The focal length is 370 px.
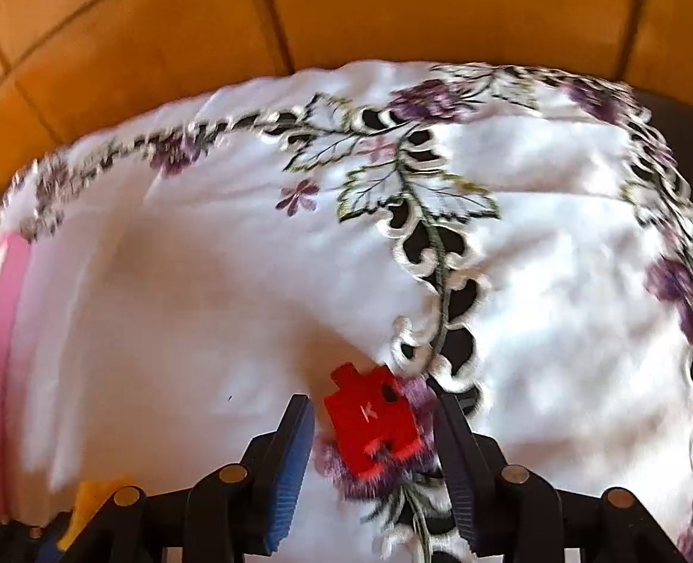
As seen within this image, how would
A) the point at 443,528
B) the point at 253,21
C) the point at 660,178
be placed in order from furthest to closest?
the point at 253,21
the point at 660,178
the point at 443,528

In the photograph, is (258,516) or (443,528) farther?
(443,528)

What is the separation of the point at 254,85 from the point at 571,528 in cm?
38.2

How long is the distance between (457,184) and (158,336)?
19.5cm

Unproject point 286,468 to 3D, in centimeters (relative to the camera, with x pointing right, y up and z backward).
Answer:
(-1.5, -4.5, -7.9)

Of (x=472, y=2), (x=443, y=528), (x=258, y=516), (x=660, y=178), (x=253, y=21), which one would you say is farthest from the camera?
(x=253, y=21)

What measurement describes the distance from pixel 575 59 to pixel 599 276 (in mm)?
295

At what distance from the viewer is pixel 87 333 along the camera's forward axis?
198 millimetres

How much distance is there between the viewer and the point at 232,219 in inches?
8.72

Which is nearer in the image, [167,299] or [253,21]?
[167,299]

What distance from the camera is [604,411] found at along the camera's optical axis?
5.02 inches

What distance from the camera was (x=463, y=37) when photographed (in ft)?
0.977

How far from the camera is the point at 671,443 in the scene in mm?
109

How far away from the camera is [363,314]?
0.576ft

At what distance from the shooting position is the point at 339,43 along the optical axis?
1.055 ft

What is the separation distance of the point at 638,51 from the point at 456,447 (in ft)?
1.480

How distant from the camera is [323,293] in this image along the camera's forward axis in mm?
185

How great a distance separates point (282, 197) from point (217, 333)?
0.093 meters

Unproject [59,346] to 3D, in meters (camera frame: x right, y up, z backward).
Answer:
(-0.204, -0.041, -0.197)

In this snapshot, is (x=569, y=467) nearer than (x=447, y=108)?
Yes

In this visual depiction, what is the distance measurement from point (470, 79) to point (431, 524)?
30.8 cm

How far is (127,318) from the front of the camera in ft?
0.651

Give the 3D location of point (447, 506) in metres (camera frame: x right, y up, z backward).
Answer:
(0.039, -0.090, -0.122)
